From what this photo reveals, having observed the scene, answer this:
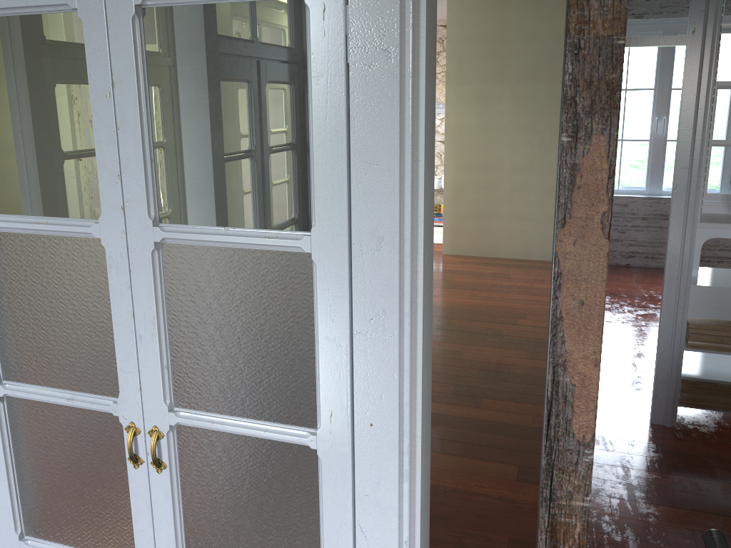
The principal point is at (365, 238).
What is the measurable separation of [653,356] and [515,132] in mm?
3337

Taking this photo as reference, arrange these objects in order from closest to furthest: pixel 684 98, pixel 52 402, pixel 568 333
pixel 568 333 → pixel 52 402 → pixel 684 98

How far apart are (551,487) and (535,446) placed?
277 cm

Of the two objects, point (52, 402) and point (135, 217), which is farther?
point (52, 402)

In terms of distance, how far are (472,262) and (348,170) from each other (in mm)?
6346

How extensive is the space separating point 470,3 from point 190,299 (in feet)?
21.5

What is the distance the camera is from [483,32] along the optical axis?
280 inches

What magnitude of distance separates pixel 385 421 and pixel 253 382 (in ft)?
1.01

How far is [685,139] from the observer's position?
335cm

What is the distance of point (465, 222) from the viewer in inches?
301

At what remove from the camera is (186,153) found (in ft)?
4.28

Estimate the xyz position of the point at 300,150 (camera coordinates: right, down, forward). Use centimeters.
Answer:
(-13, -17, 123)

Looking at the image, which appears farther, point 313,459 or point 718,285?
point 718,285

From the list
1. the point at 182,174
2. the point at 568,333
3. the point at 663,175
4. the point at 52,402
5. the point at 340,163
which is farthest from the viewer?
the point at 663,175

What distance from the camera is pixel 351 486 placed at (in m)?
1.33

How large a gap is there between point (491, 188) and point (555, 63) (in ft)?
5.06

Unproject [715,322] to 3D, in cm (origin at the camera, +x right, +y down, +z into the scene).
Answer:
(197, 47, 356)

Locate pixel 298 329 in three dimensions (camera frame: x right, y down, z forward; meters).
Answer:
(-0.14, 0.19, 1.31)

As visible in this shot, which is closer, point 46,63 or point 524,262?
point 46,63

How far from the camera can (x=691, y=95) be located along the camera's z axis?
3.30m

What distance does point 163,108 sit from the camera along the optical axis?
4.26ft

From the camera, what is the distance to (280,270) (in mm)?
1297

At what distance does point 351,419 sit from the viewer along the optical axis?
1.31 metres
